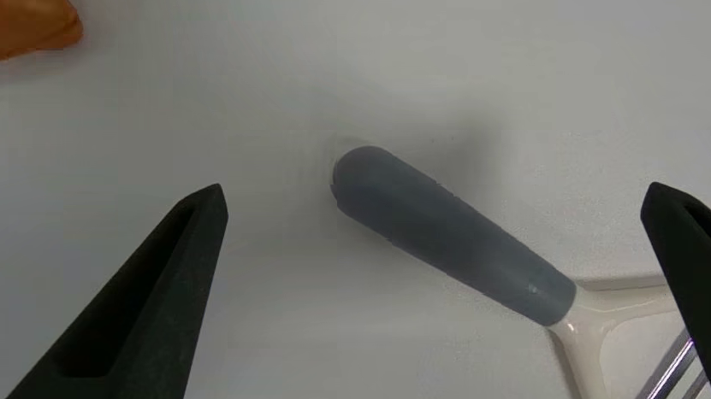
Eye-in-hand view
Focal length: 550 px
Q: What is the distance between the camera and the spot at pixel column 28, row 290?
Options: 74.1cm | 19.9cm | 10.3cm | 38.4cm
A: 19.9cm
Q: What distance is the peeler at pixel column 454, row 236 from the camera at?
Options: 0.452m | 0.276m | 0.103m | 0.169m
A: 0.169m
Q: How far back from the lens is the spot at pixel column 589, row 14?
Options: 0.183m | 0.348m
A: 0.183m
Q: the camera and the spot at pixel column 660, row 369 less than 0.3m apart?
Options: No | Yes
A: Yes
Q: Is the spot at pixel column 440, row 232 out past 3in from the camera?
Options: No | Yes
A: Yes
